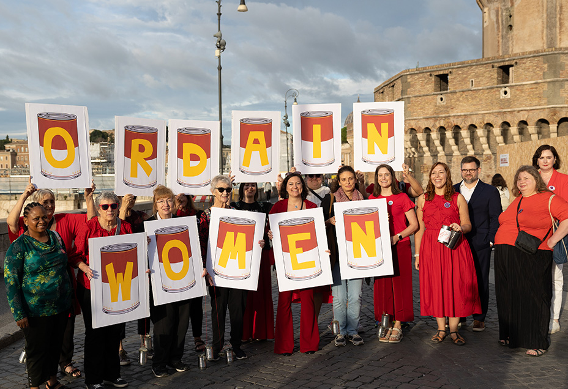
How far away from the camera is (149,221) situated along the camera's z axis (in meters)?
4.88

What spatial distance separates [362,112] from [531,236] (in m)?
2.26

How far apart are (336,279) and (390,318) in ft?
2.81

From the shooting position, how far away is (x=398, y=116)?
20.2 ft

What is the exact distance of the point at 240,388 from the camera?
458cm

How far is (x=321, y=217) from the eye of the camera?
18.1ft

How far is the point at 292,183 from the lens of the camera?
5559 millimetres

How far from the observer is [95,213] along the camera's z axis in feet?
16.3

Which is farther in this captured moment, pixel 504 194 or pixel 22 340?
pixel 504 194

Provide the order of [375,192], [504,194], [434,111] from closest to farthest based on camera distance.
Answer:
[375,192], [504,194], [434,111]

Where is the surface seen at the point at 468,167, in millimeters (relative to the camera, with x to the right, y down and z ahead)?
(2156, -318, 6196)

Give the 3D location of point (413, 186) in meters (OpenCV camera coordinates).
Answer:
(1.55, -0.09, 6.35)

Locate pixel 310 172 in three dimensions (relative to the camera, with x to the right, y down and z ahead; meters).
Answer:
(0.30, -0.25, 6.04)

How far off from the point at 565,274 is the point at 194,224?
7.51m

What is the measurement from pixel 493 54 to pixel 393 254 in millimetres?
41500

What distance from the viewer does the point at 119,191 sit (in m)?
5.20

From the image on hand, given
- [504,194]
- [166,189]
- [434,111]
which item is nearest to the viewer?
[166,189]

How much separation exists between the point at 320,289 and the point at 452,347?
1.52 m

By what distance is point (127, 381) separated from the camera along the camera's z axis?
15.6 feet

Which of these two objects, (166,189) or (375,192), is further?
(375,192)

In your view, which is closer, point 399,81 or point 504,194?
point 504,194

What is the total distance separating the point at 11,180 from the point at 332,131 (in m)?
46.5

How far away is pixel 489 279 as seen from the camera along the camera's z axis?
9336 millimetres
